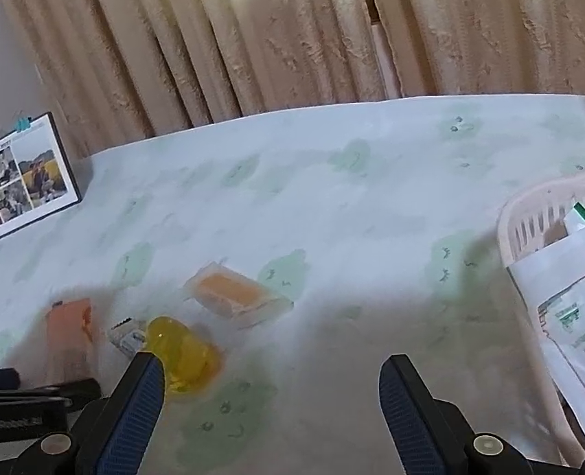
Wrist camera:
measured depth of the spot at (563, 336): 12 cm
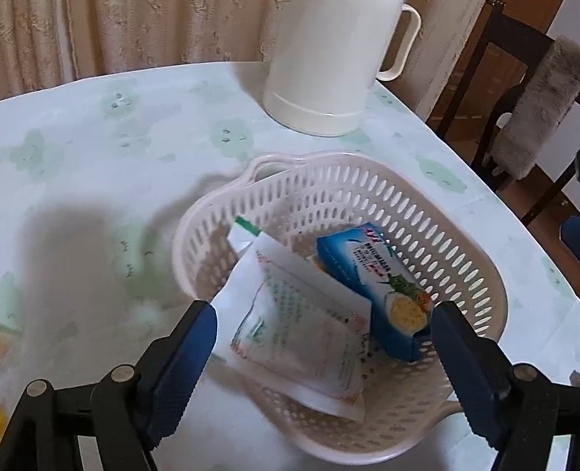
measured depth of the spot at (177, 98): 35 cm
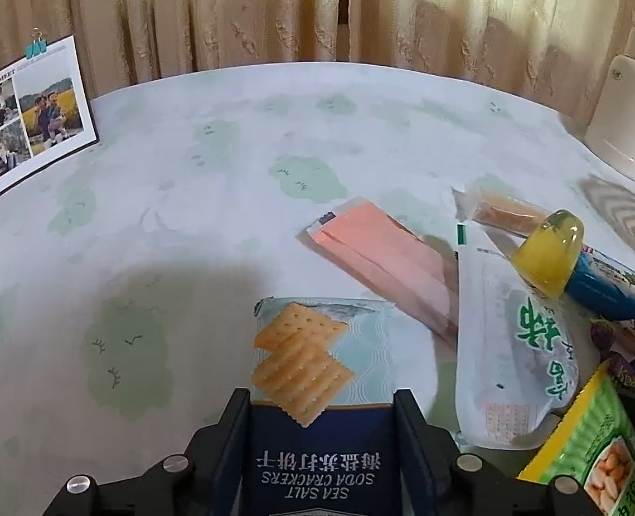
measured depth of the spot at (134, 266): 18 cm
